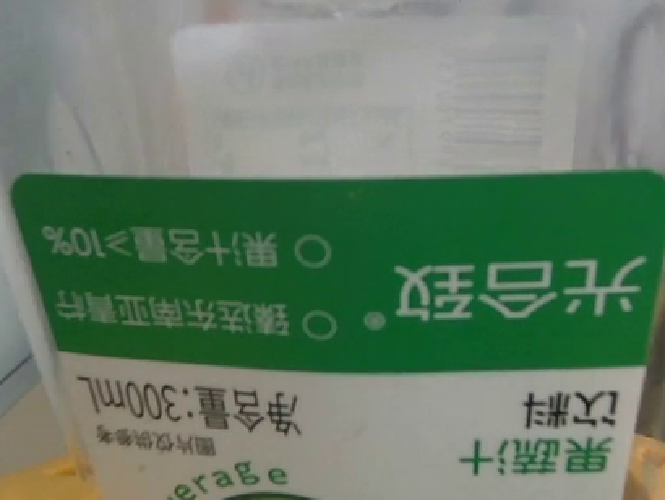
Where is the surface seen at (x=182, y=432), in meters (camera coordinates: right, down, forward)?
(-0.015, 0.018, 0.063)

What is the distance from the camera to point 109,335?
61 mm

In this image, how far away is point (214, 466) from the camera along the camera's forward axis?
64 mm

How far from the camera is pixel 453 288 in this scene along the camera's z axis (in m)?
0.054

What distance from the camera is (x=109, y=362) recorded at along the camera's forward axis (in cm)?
6.2

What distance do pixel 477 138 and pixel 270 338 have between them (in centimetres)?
2.5

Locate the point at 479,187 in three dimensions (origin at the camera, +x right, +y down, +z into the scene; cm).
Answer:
(1.2, -0.5, 5.1)

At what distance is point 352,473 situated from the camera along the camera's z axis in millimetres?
62

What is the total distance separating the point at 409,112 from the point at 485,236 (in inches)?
0.47

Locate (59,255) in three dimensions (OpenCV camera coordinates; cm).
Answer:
(-2.5, 0.0, 5.9)

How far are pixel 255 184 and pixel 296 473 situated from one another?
0.094 ft

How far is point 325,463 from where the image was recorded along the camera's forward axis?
62mm

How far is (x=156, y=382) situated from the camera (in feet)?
0.203

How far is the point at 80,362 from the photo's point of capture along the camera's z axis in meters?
0.063

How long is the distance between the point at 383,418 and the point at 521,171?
26 mm

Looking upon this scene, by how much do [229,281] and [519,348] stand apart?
2.6 cm

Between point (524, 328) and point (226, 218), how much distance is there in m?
0.028

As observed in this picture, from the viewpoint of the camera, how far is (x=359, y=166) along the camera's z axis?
0.052 m
